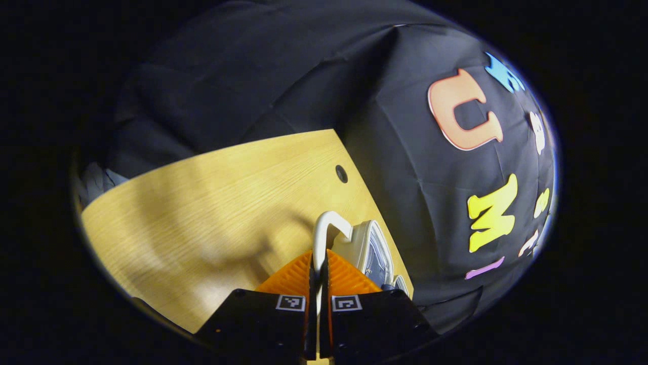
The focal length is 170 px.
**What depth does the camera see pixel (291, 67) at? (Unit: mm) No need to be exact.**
305 millimetres

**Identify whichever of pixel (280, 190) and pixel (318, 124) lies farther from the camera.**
pixel (318, 124)

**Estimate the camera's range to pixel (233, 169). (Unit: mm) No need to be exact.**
143 millimetres

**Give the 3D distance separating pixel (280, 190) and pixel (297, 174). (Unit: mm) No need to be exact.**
51 millimetres

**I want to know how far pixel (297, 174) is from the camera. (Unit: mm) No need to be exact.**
234 millimetres

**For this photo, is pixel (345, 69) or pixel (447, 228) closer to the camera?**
pixel (345, 69)

